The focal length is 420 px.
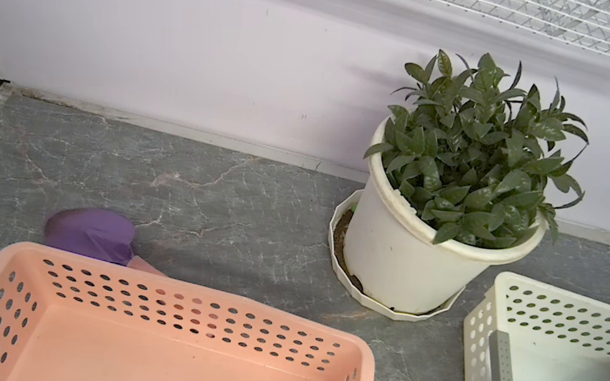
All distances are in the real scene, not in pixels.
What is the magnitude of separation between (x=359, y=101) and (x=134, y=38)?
0.885 feet

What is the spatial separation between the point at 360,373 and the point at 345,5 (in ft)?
1.12

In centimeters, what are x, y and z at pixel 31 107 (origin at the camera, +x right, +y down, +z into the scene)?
(-32.9, -9.0, 50.6)

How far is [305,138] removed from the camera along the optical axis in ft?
1.88

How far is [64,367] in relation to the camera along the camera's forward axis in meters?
0.33

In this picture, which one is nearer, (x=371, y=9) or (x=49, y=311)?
(x=49, y=311)

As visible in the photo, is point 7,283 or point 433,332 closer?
point 7,283

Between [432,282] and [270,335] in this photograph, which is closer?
[270,335]

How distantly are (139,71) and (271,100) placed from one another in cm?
16.1

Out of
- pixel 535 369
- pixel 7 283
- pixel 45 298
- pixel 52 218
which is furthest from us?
pixel 535 369

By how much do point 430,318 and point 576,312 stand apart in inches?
5.84

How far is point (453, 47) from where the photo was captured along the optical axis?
483mm

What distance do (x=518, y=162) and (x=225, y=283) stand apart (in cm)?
28.5

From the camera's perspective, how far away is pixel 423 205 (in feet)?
1.17

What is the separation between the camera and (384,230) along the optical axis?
0.38 m

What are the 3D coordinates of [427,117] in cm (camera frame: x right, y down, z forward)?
(10.5, -5.6, 38.0)

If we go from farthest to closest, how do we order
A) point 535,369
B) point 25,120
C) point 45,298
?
1. point 25,120
2. point 535,369
3. point 45,298

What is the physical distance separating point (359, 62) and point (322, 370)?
320mm

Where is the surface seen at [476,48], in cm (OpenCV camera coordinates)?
(18.2, -13.7, 48.2)

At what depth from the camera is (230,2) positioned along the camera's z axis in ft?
1.53

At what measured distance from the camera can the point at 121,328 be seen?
1.190 feet

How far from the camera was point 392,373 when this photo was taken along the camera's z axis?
40.5cm

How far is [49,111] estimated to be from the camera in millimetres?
509
